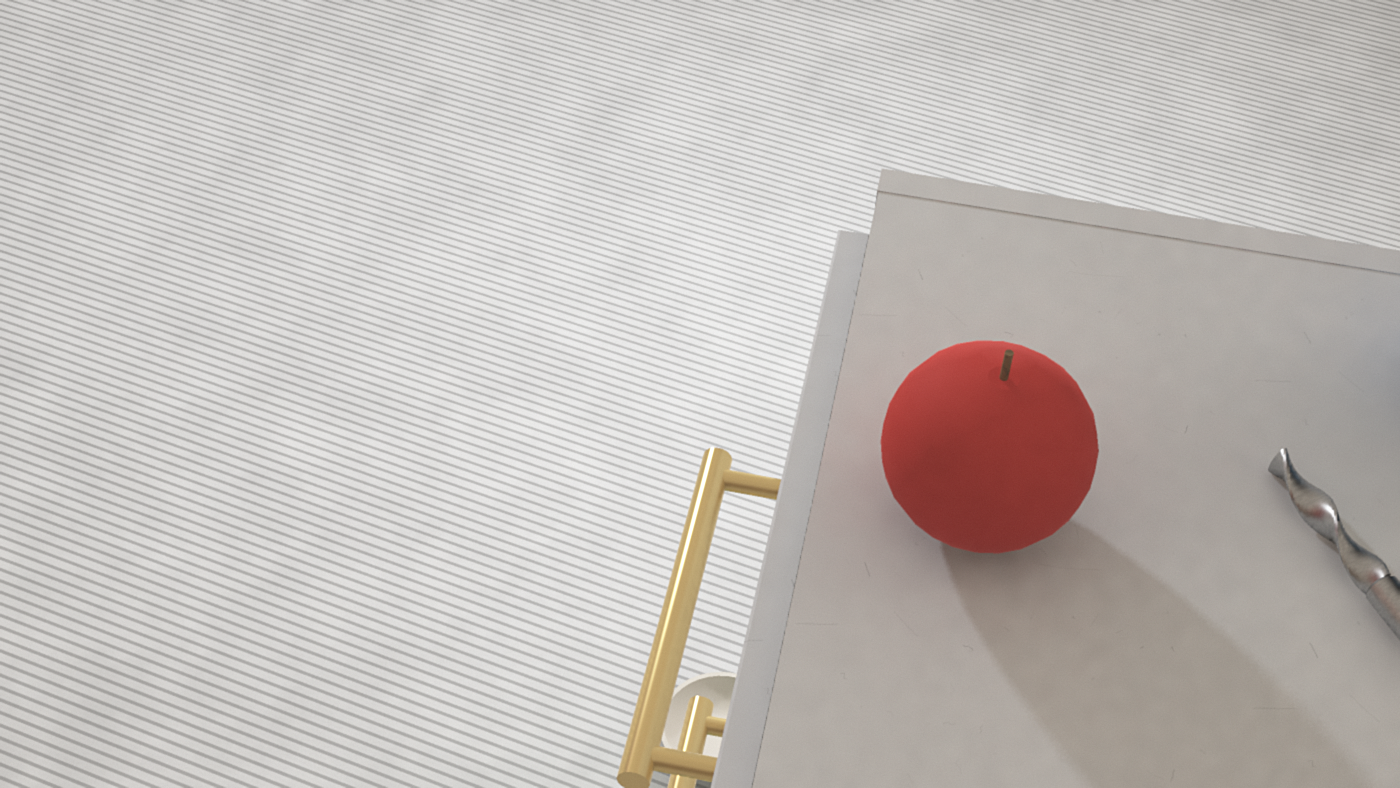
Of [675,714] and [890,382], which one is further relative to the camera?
[675,714]

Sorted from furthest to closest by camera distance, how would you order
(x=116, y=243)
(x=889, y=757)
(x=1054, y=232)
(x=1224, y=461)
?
(x=116, y=243) > (x=1054, y=232) > (x=1224, y=461) > (x=889, y=757)

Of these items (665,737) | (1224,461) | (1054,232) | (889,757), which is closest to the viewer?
(889,757)

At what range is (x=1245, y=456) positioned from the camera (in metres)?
0.60

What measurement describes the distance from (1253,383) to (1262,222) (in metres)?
1.09

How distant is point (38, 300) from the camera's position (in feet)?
5.07

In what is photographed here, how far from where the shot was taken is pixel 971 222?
26.54 inches

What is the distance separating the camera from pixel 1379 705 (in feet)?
1.78

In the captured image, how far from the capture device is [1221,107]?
1.77m

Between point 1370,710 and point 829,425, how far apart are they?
0.586ft

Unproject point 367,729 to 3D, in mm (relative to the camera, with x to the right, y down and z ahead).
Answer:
(-220, 222, 1283)

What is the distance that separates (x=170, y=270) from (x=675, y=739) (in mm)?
607

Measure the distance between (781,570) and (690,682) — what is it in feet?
2.35

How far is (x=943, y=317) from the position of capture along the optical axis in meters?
0.64

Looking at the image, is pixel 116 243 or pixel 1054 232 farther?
pixel 116 243

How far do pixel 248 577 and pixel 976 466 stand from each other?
3.036 feet

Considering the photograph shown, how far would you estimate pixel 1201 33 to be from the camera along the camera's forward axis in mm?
1848

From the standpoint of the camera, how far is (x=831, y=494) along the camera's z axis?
1.926 ft

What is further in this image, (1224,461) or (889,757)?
(1224,461)

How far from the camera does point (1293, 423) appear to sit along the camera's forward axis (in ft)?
2.02

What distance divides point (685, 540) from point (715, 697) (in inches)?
25.16

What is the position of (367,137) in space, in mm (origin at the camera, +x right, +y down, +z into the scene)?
(-291, -224, 1697)

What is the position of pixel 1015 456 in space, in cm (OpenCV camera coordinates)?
(8.7, 1.7, 53.4)
